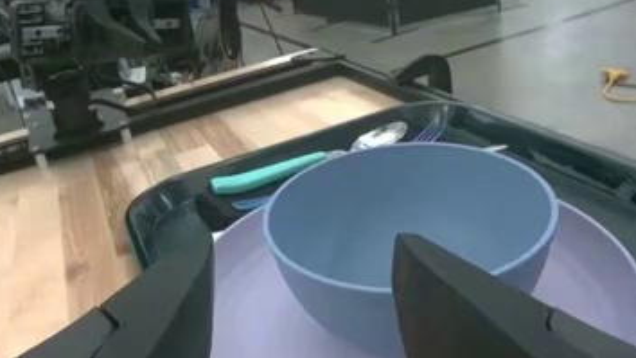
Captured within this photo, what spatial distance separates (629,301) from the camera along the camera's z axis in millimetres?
300

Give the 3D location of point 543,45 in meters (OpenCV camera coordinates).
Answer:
(1.245, -0.747, 3.396)

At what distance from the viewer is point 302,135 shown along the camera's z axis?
571 mm

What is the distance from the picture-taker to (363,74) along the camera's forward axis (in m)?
0.748

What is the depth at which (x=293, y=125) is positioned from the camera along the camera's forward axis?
25.92 inches

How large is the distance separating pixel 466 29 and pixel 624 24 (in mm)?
871

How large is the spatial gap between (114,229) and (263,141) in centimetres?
19.6

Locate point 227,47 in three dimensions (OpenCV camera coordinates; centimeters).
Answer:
(-25.5, -36.5, 159.6)

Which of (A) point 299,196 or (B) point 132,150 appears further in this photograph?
(B) point 132,150

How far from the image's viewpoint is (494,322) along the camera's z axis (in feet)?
0.245

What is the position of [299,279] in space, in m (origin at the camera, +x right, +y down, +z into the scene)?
(-0.010, 0.046, 0.273)

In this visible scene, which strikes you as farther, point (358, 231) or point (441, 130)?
point (441, 130)

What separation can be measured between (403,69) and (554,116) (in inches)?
83.19

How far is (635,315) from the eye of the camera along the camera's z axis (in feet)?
0.951

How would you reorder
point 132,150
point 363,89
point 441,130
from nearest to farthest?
point 441,130, point 132,150, point 363,89

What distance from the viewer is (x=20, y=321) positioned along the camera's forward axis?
15.62 inches

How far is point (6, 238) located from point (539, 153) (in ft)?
1.551

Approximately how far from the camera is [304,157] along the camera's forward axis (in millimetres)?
541

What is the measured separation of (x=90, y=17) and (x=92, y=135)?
0.671 ft

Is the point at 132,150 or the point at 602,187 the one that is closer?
the point at 602,187

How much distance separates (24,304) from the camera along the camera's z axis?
0.412 metres

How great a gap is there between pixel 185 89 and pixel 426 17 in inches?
138.04

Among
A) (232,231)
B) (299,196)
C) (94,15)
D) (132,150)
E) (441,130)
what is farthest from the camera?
(132,150)
